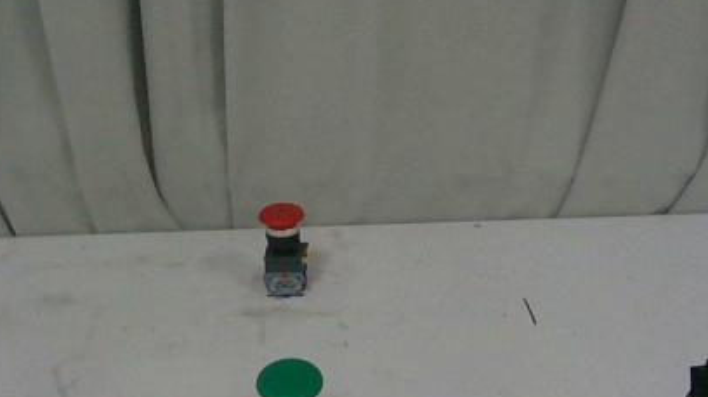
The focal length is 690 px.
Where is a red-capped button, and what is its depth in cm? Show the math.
Pixel: (283, 214)
Edge pixels: (259, 216), (304, 216)
Apparent size = 304 − 259 = 45 px
Real size ≈ 3.8 cm
Depth = focal length × real size ÷ apparent size = 690 × 3.8 ÷ 45 = 58.3 cm
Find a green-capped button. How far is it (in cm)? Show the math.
Pixel: (288, 382)
Edge pixels: (257, 383), (321, 383)
Apparent size = 321 − 257 = 64 px
Real size ≈ 3.6 cm
Depth = focal length × real size ÷ apparent size = 690 × 3.6 ÷ 64 = 38.8 cm
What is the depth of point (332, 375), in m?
0.512
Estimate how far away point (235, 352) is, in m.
0.541
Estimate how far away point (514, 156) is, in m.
0.661
